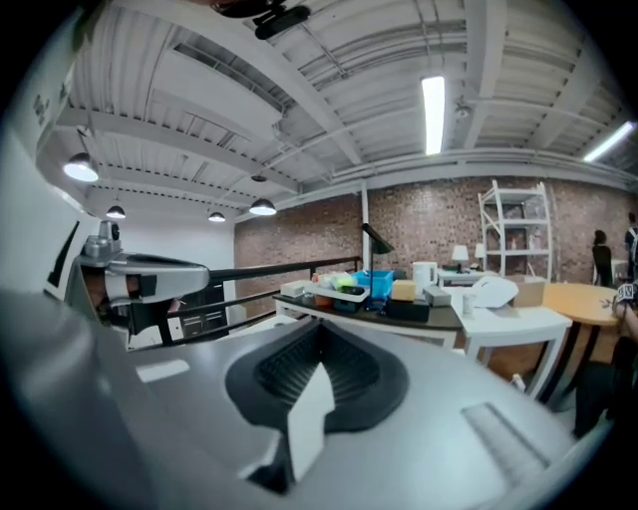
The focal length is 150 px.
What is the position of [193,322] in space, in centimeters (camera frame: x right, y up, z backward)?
(-423.6, -245.6, -376.8)

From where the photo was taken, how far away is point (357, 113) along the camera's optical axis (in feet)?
5.15

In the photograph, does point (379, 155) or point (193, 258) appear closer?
point (379, 155)

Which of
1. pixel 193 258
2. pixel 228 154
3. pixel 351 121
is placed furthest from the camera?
pixel 193 258

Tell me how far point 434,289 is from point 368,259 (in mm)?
1874

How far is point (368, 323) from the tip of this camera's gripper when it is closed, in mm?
717

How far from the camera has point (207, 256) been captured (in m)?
4.78

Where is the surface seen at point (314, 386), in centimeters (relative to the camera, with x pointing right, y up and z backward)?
(-1.8, -32.9, -28.0)

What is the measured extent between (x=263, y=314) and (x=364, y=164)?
8.445ft

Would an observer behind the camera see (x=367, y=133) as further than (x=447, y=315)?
Yes

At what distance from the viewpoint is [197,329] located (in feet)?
12.27

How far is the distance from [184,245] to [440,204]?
6.94 m

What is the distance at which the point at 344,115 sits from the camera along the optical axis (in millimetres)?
1622

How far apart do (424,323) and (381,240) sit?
486mm

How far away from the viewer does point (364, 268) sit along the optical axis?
8.906ft

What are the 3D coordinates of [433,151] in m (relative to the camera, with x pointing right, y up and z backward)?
(1.388, 1.205, -1.427)

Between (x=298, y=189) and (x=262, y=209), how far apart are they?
1425mm

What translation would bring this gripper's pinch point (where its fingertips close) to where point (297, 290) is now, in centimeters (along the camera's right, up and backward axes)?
(-17.3, -25.8, -96.5)

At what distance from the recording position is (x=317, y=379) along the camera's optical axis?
307mm

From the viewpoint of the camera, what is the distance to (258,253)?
189.60 inches

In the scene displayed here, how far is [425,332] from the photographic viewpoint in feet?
1.76

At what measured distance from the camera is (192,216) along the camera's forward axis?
166.00 inches

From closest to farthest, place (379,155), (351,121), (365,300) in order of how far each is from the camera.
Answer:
(365,300) < (351,121) < (379,155)

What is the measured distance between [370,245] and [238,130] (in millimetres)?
2765

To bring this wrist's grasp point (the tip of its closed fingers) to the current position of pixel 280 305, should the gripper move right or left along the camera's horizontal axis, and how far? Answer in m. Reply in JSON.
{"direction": "left", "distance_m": 0.297}

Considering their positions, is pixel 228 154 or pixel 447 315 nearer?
pixel 447 315

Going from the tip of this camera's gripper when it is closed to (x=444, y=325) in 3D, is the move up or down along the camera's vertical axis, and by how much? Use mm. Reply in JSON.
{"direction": "down", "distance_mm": 282}
